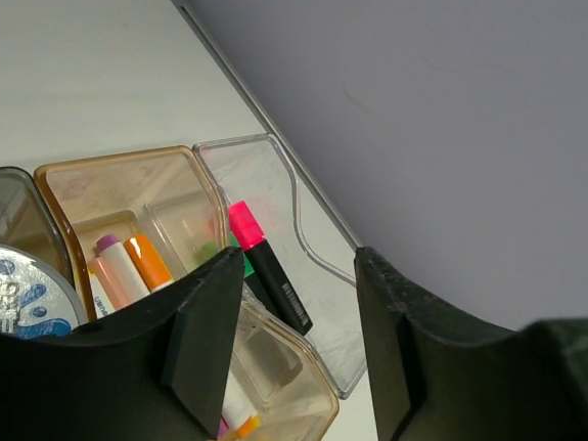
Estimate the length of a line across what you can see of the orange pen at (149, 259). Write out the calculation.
Real span ≈ 1.4 cm
Edges: (137, 267), (159, 254)
Span in the image = √((159 − 137)² + (267 − 254)²) = 26 px
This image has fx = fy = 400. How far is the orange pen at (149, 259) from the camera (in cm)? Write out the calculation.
Distance from the camera = focal length × real span / span in the image = 400 × 1.4 / 26 = 21.5 cm
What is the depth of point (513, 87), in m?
0.360
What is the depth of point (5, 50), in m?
0.234
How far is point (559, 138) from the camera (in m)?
0.362
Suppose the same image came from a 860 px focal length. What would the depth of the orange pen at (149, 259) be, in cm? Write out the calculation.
Distance from the camera = focal length × real span / span in the image = 860 × 1.4 / 26 = 46.3 cm
